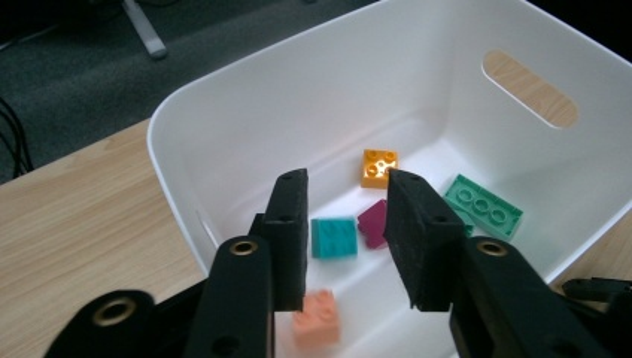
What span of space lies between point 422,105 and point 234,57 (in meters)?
1.214

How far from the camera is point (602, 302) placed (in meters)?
0.245

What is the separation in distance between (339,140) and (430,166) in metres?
0.095

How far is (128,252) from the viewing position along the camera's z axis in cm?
28.3

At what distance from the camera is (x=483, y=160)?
311mm

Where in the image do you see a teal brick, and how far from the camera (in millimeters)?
(333, 237), 261 millimeters

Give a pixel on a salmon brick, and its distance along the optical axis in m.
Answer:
(318, 319), 0.231 m

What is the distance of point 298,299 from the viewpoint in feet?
0.274

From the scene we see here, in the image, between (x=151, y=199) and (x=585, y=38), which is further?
(x=151, y=199)

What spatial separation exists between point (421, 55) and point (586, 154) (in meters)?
0.145

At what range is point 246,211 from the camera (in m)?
0.288

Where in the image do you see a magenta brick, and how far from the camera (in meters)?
[371, 223], 0.271 meters

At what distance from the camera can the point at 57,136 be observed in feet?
3.792

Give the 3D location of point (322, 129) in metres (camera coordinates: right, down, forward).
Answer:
(0.006, -0.045, 0.286)

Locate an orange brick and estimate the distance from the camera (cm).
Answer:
(380, 167), 29.9 cm

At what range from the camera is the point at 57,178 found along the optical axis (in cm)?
32.1

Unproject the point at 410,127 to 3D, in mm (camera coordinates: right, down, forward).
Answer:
(99, -55, 340)

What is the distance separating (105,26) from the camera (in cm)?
146.0

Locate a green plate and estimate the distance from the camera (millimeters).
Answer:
(483, 206), 291 millimeters

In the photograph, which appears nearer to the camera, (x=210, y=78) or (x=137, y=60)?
(x=210, y=78)

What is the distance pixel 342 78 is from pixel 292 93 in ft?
0.148
